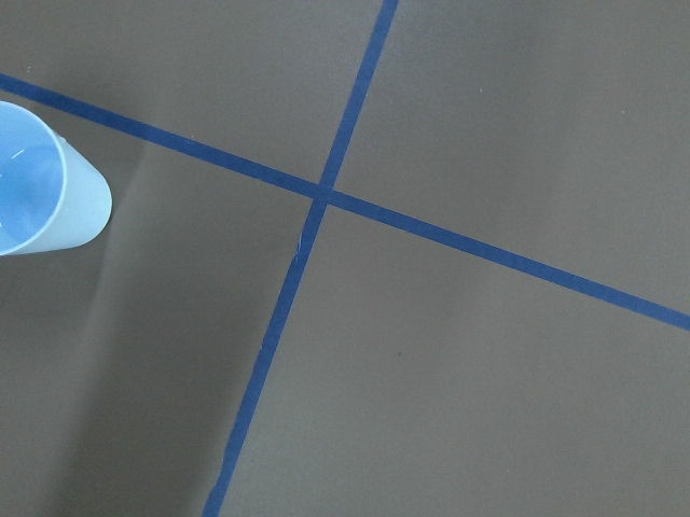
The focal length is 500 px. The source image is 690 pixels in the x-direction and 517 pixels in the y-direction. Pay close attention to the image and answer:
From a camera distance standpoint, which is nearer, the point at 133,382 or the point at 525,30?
the point at 133,382

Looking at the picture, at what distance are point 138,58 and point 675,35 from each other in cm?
37.5

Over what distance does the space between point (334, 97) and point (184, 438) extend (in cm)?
24.6

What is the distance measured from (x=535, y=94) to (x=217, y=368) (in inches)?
11.26

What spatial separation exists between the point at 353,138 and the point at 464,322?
0.478ft

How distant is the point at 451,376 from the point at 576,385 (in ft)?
0.288

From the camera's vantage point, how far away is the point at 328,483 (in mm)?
328

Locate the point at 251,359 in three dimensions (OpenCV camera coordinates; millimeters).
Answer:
(-61, 67, 327)

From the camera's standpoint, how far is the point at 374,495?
0.330 m

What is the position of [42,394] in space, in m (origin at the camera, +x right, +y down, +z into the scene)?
(-0.194, 0.089, 0.317)

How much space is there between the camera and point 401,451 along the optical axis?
0.332 metres

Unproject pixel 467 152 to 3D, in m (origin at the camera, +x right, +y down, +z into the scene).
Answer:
(0.084, -0.072, 0.341)

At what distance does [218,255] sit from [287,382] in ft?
0.313

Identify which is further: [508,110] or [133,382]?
[508,110]

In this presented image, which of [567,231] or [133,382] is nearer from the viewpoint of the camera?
[133,382]

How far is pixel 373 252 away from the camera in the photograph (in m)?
0.335

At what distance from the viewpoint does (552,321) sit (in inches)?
13.45

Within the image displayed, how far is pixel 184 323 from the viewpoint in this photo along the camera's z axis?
325mm

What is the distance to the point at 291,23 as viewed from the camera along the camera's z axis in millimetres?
336

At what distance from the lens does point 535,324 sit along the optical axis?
0.341 metres

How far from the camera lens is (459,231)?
0.339 m
